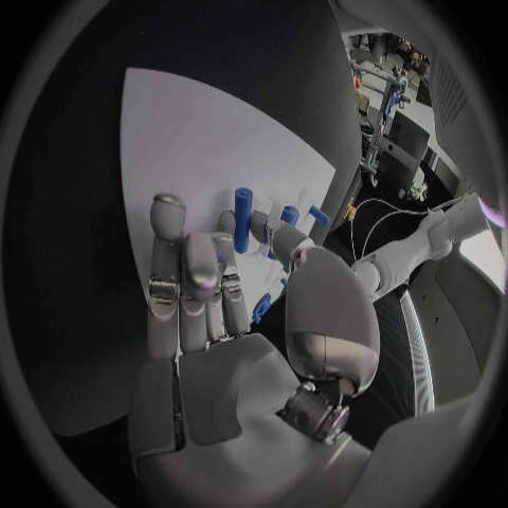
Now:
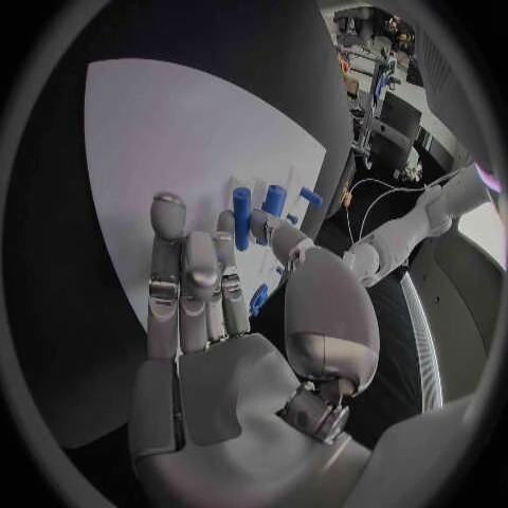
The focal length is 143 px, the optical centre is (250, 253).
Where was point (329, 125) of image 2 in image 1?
[339, 146]
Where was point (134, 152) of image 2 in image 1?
[165, 168]
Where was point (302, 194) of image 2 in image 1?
[310, 212]
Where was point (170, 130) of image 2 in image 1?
[199, 151]
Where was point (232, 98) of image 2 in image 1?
[255, 124]
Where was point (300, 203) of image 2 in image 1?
[307, 220]
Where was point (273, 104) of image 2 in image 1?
[291, 129]
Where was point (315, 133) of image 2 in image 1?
[326, 155]
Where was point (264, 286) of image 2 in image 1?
[267, 295]
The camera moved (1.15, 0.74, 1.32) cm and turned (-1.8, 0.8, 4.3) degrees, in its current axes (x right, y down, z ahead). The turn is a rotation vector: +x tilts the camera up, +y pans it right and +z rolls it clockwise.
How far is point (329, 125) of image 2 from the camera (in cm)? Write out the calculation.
Same point in image 1: (339, 146)
Lens distortion: too large to triangulate
Depth by eye ≈ 24.5 cm
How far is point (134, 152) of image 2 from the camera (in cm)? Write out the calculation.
Same point in image 1: (165, 168)
Lens distortion: too large to triangulate
Depth by eye ≈ 6.4 cm
